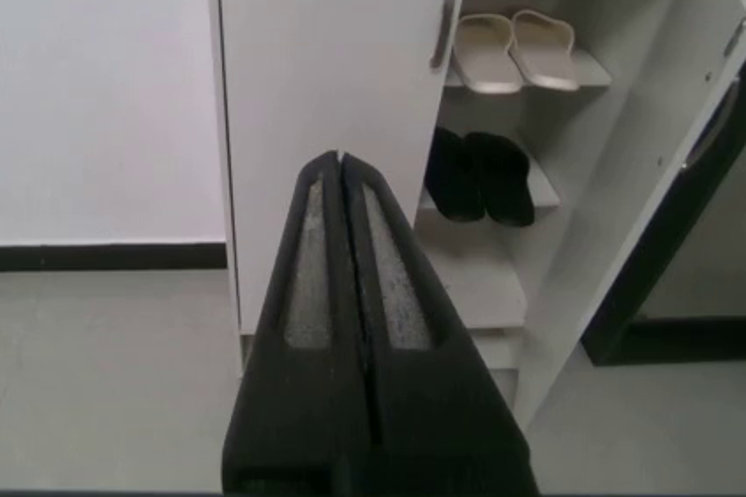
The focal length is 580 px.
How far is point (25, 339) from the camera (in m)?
1.029
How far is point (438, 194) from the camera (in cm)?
82.2
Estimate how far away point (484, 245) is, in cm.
103.7
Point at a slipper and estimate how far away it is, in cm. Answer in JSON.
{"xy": [544, 34], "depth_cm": 72.4}
